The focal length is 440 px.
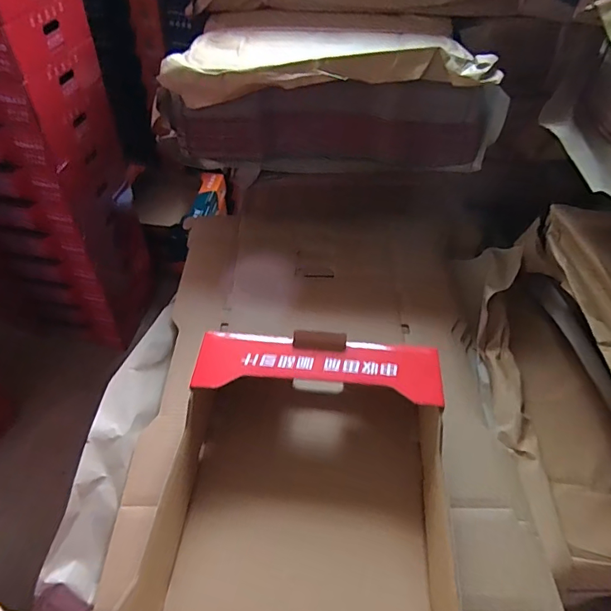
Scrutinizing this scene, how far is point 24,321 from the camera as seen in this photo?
1300 millimetres

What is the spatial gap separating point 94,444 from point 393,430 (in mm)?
389

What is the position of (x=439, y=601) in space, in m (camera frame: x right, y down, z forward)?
(0.138, 0.307, 0.460)

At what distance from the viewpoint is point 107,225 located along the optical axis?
4.377ft

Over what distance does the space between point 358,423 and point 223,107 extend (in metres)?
0.566

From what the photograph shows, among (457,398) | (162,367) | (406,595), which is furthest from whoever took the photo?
(162,367)

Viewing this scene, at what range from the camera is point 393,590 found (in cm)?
48.3

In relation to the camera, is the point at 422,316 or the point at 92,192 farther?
the point at 92,192

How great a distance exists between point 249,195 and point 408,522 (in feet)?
2.428

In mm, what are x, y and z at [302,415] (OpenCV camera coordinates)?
(-4, 150, 607)

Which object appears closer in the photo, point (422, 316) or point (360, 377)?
point (360, 377)

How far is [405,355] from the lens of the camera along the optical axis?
0.545 meters

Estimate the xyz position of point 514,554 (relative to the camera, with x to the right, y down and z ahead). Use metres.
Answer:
(0.233, 0.278, 0.497)

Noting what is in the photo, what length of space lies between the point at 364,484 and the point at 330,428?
0.082 meters

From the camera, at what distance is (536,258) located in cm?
76.4

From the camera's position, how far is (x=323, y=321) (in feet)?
2.336

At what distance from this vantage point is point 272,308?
0.731m

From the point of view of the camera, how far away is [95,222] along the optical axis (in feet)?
4.188

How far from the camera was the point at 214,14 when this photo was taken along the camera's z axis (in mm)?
889

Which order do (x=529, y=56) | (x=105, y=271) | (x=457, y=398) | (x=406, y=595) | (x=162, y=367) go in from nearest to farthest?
(x=406, y=595) < (x=457, y=398) < (x=162, y=367) < (x=529, y=56) < (x=105, y=271)

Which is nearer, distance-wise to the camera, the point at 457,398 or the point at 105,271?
the point at 457,398

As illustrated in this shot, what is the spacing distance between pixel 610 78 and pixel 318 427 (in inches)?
24.39

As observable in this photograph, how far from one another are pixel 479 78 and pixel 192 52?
47.1 cm
